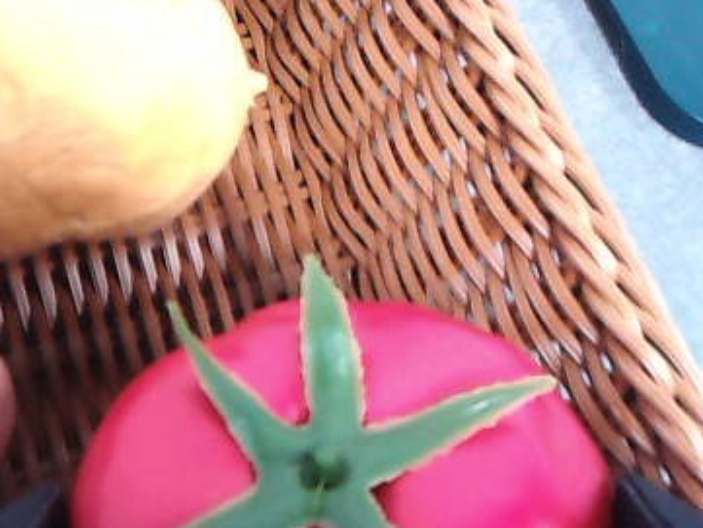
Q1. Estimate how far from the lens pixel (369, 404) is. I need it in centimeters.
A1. About 11.6 cm from the camera.

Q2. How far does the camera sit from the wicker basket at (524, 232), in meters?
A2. Roughly 0.161 m.

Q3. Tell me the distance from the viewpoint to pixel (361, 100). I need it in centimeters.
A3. Maybe 19.2 cm.

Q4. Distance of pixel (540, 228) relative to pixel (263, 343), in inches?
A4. They're about 2.4 in apart.

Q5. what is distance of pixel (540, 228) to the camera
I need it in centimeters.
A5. It's roughly 15.8 cm from the lens.

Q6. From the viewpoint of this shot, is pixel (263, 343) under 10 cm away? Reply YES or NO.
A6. NO

